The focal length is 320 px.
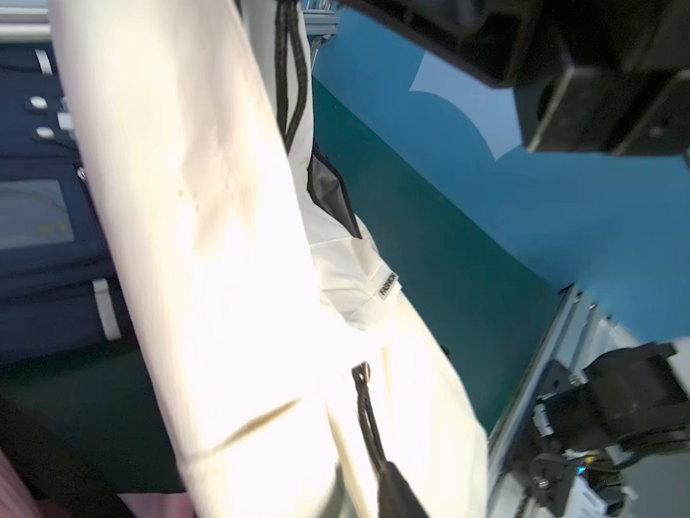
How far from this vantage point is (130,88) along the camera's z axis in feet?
0.209

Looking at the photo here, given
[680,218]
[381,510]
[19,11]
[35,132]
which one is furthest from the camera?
[680,218]

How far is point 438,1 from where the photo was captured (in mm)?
79

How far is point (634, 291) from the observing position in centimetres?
56.4

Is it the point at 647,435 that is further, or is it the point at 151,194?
the point at 647,435

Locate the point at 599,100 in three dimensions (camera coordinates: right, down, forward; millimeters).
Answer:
(51, -30, 73)

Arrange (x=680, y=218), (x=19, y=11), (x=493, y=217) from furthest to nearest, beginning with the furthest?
(x=493, y=217)
(x=680, y=218)
(x=19, y=11)

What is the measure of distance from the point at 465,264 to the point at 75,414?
51.8cm

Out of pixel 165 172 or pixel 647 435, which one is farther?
pixel 647 435

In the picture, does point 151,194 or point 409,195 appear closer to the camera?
point 151,194

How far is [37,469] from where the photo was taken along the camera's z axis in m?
0.188

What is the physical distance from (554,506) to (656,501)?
0.597 feet

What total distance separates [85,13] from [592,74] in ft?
0.332

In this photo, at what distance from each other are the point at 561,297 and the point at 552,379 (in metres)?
0.201

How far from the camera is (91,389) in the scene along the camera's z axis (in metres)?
0.234

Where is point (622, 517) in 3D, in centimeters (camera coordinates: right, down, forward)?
(31.0, 27.3, 38.6)

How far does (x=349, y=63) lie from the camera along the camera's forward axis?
66.3 cm

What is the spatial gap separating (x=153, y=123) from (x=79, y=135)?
1.6 centimetres

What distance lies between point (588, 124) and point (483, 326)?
0.433m

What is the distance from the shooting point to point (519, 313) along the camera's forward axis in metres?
0.517

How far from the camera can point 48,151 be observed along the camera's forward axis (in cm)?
28.8

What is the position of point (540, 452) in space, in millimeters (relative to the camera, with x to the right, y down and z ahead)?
(212, 200, 370)

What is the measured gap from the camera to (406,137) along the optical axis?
65.8 cm
